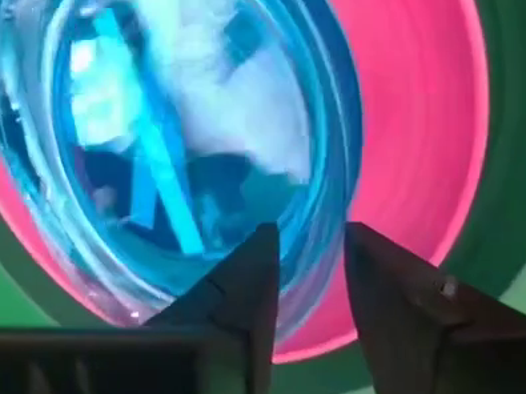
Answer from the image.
Q: What lateral correction lines the TCP up with the translucent cyan plate at pixel x=160, y=109? (in millimeters) No need to be exact.
A: Left: 52 mm.
Q: How far should I advance the hand so its fingertips are level with the solid hot pink plate at pixel x=425, y=123? (in millimeters) No need to be exact.
A: 34 mm.
Q: In the wrist cam view, is the solid hot pink plate at pixel x=425, y=123 up or down from where the gripper points, and by how much? (in millimeters) No need to be exact.
A: Up: 22 mm.
Q: Ignoring left-right and up-down, how far ahead of the fingers along the gripper's axis is the translucent cyan plate at pixel x=160, y=109? (in millimeters) No need to be exact.
A: 63 mm.
